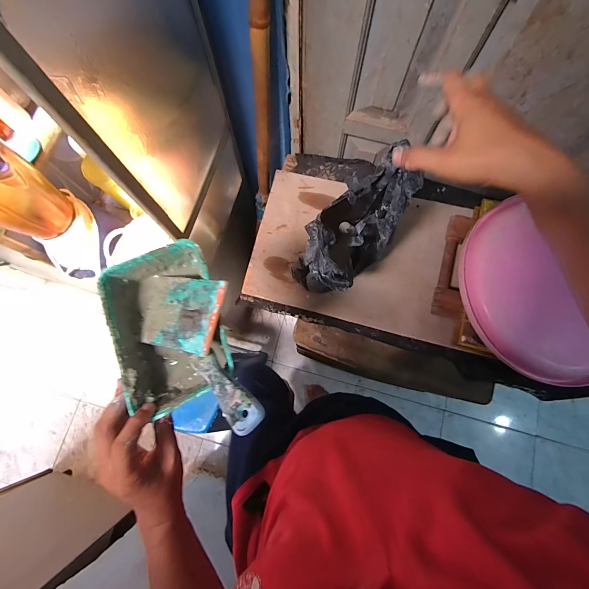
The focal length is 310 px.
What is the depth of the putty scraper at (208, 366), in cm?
31.4
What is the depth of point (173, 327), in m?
0.31
